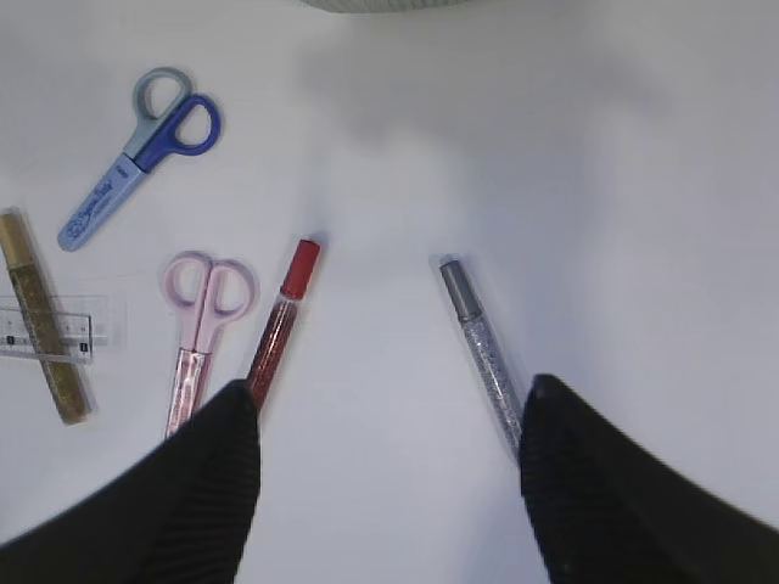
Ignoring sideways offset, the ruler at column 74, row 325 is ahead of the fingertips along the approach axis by 8.7 inches.
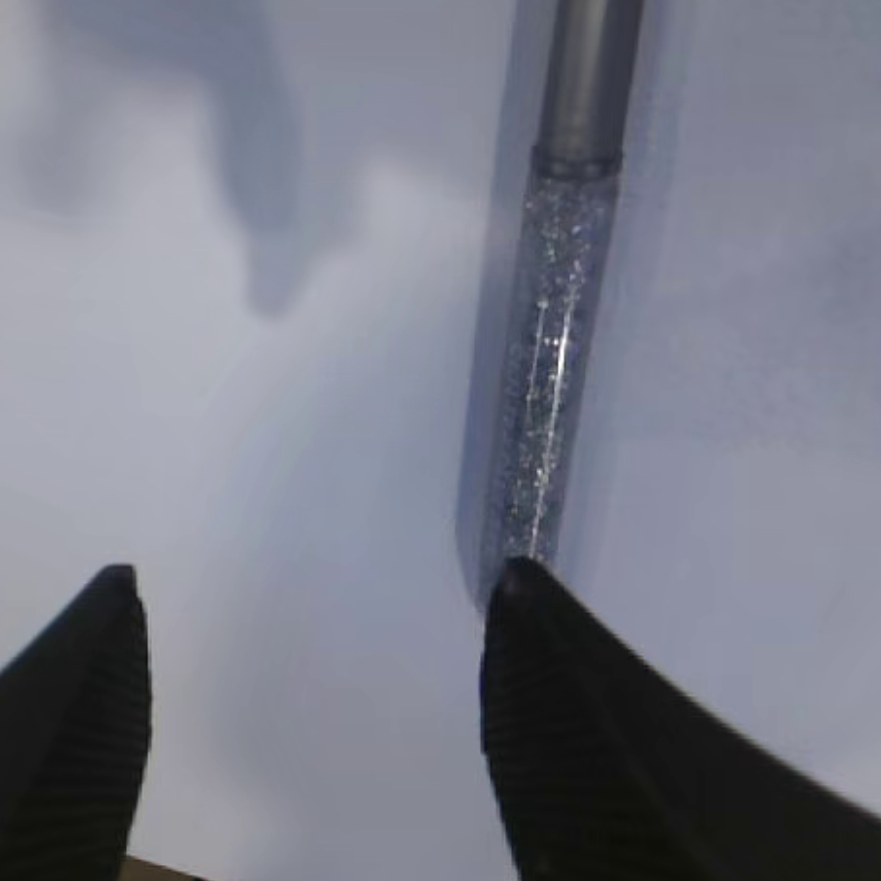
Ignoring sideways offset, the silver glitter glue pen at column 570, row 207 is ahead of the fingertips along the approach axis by 1.7 inches.
